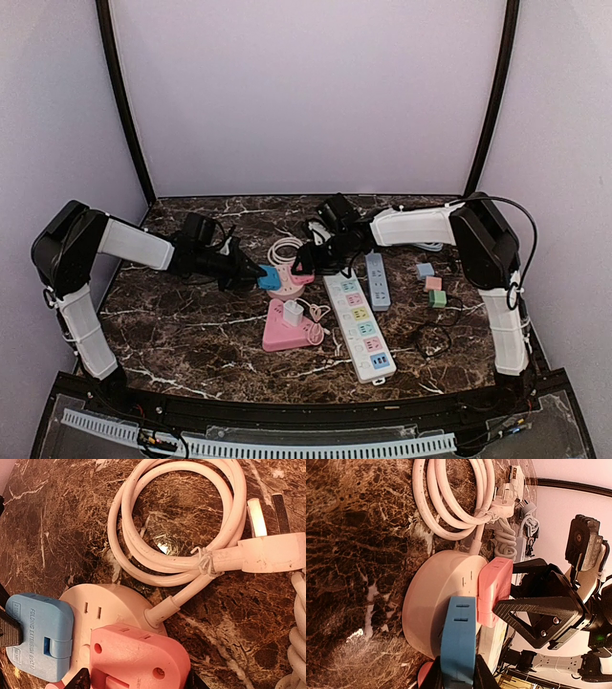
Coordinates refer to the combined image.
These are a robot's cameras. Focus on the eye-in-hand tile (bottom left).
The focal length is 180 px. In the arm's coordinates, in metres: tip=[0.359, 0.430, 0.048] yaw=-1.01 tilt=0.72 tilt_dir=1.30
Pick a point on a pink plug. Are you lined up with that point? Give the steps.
Pink plug: pixel (140, 658)
Going straight down, the gripper lands at: (136, 677)
Offset right in the picture ≈ 0.011 m
Offset up in the picture ≈ 0.018 m
Picture right, in the arm's axes = (cos(yaw), sin(yaw)) = (cos(-1.01), sin(-1.01)) = (0.532, -0.847)
Picture up, in the arm's axes = (-sin(yaw), cos(yaw)) = (0.847, 0.532)
Move = offset right * picture right + offset up * picture up = 0.011 * (0.532, -0.847) + 0.018 * (0.847, 0.532) = (0.021, 0.000) m
Goal = tip + move = (0.359, 0.430) + (0.021, 0.000) = (0.380, 0.430) m
Length of the move = sqrt(0.021^2 + 0.000^2) = 0.021 m
Lined up (within 0.02 m)? 0.021 >= 0.02, so no
